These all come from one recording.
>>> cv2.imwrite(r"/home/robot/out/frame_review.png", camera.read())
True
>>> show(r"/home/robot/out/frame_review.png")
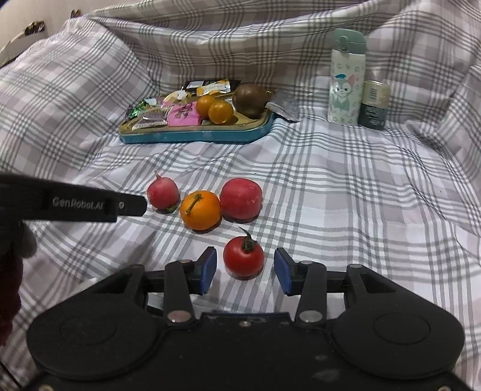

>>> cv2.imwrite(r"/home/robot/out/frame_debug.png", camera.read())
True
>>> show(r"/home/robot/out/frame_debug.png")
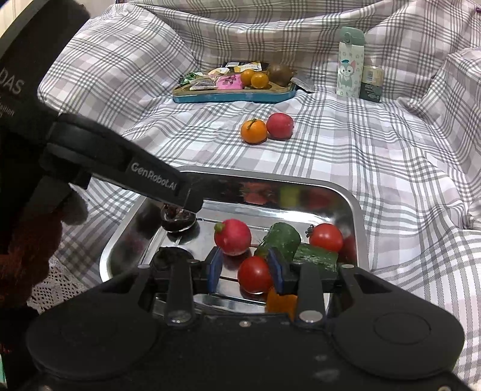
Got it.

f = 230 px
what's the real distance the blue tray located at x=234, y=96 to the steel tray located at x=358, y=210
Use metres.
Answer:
About 0.372 meters, straight-line.
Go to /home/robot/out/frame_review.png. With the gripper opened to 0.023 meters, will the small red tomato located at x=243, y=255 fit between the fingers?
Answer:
No.
